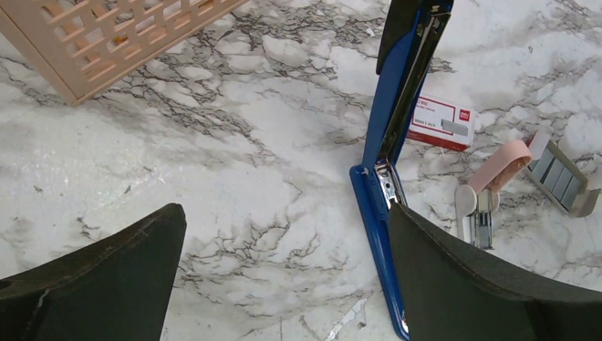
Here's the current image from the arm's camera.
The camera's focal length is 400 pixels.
| depth at the spot at pixel <407, 81> (cm) | 24.3 |
| estimated depth of the spot at pixel <209, 20> (cm) | 30.6 |
| distant one of the spot at pixel <258, 218>, the spot at pixel <77, 79> | spot at pixel <258, 218> |
| the spot at pixel <493, 36> z distance from camera (cm) | 39.3 |
